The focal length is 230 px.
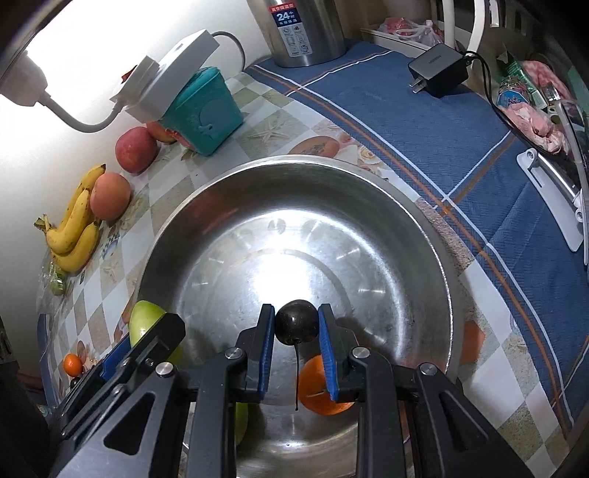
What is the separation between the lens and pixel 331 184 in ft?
0.474

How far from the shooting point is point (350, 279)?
14.4 centimetres

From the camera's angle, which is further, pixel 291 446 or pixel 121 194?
pixel 121 194

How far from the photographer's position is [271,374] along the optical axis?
14.0 cm

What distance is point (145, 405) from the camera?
51 millimetres

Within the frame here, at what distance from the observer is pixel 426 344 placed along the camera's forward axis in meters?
0.104

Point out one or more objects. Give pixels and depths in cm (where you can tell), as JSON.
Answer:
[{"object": "dark cherry", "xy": [296, 326], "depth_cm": 11.6}, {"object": "bowl", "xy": [368, 206], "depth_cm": 13.5}, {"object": "orange", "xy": [317, 390], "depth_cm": 10.5}, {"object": "charger", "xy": [438, 72]}]

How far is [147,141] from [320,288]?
0.326 meters

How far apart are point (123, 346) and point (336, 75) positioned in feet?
1.212

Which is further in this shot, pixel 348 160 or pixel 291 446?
pixel 348 160

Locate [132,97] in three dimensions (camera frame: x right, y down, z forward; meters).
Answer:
(-0.139, -0.135, 0.122)

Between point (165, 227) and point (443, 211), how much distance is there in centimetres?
22.1

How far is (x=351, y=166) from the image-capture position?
134 mm

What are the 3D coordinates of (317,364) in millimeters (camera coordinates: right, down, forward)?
(13, 61, 112)

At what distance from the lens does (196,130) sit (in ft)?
0.651

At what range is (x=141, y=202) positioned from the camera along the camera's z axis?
25.2cm

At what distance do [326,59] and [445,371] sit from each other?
392mm

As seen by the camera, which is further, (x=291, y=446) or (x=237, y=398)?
(x=291, y=446)
